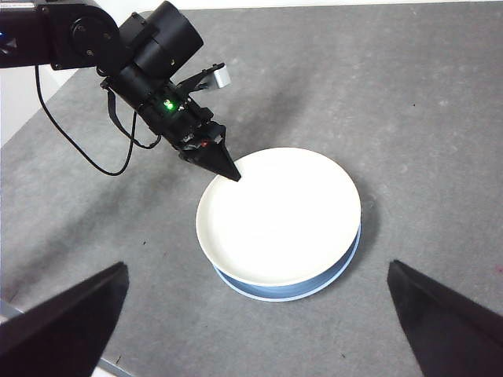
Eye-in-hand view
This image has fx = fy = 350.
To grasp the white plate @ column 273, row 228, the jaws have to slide right.
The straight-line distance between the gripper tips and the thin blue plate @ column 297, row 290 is 0.293 m.
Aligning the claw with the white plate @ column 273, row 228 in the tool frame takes 0.019 m right and 0.137 m down.
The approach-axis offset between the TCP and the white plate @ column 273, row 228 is 0.293 m.
